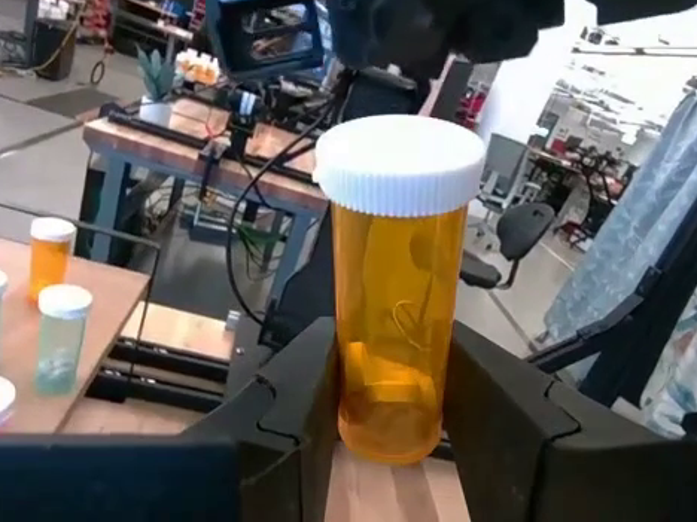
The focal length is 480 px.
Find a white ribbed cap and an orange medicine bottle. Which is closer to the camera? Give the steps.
White ribbed cap: at (52, 229), depth ≈ 34.7 cm
Orange medicine bottle: at (399, 162), depth ≈ 7.4 cm
Compare the depths: 7.4 < 34.7
Closer to the camera: orange medicine bottle
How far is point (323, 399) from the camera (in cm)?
7.2
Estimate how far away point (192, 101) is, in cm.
192.7
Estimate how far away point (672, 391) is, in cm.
254.2
